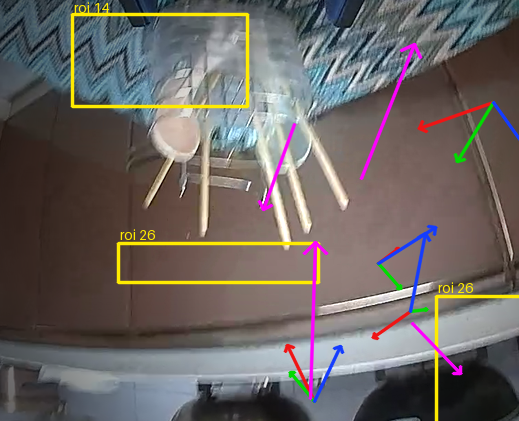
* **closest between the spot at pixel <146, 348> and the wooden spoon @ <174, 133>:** wooden spoon @ <174, 133>
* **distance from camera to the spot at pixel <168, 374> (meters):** 0.596
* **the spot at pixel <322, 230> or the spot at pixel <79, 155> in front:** spot at pixel <322, 230>
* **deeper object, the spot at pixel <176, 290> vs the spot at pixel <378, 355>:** spot at pixel <176, 290>
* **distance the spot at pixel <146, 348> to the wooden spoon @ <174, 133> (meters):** 0.432
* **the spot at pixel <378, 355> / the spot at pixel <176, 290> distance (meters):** 0.317
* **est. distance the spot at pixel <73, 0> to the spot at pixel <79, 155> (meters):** 0.574
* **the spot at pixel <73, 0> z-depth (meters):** 0.330
